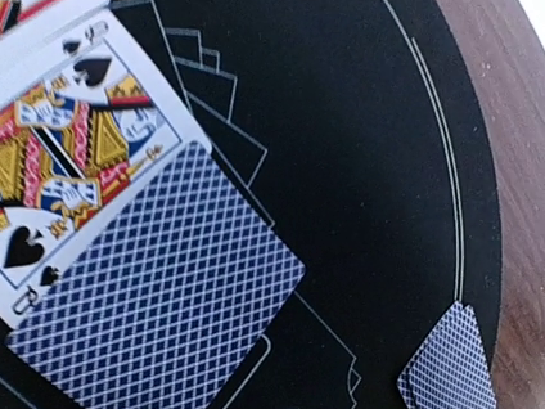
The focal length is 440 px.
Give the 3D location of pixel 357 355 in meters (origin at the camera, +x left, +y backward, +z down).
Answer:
(-0.035, -0.168, 0.061)

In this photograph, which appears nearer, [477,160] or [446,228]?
[446,228]

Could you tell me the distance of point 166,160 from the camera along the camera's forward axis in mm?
134

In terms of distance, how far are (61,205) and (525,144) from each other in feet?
0.999

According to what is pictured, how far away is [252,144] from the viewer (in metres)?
0.153

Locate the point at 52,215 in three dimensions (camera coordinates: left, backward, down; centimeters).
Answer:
(6.2, -11.3, 0.2)

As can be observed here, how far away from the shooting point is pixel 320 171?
0.168m

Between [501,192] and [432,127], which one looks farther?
[501,192]

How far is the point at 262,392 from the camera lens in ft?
0.467

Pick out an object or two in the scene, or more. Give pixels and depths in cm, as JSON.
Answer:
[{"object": "face-down card", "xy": [156, 299], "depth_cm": 12.6}]

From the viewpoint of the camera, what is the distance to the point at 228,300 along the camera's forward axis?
0.140 m

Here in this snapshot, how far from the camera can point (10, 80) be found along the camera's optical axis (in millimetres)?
109

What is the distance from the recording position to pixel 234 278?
0.142 m

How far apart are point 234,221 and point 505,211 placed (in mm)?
195

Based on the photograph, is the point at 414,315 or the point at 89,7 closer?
the point at 89,7

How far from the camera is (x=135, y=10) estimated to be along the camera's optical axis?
134mm

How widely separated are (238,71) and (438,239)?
12.6 cm

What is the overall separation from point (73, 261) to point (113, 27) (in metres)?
0.075
